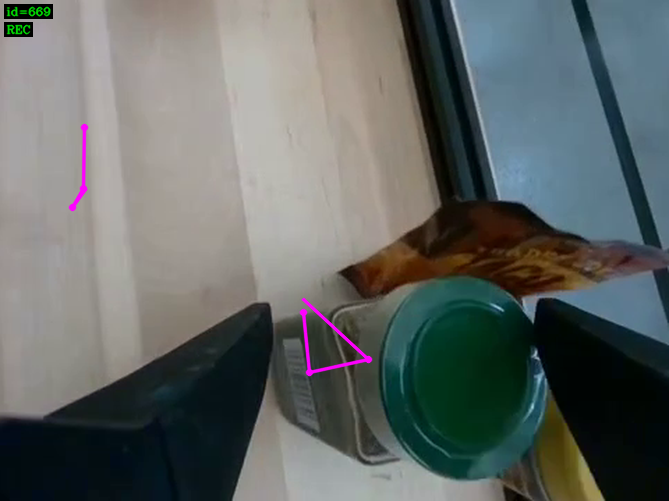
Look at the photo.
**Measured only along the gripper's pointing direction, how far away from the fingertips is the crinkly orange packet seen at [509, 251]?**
0.012 meters

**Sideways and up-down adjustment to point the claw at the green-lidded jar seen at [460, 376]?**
right: 0.012 meters / down: 0.003 meters

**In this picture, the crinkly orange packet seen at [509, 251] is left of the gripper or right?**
right

